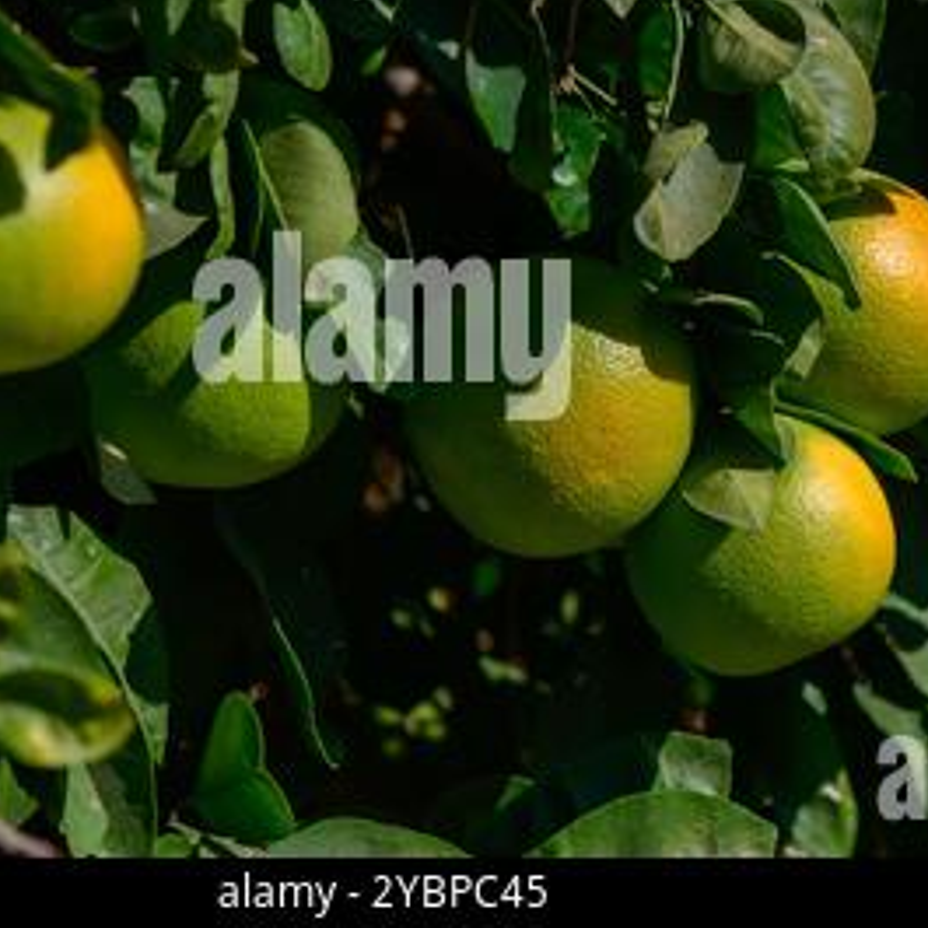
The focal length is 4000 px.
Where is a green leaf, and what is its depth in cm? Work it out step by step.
Position in the image: (292, 607)
Opposite edges: (253, 499), (337, 765)
Size in pixels = sqrt((337 - 253)^2 + (765 - 499)^2) = 279 px
Physical size: about 8.5 cm
Distance = focal length * physical size / size in pixels = 4000 * 8.5 / 279 = 121.9 cm
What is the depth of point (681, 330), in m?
1.206
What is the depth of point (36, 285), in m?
1.001
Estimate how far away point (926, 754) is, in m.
1.406
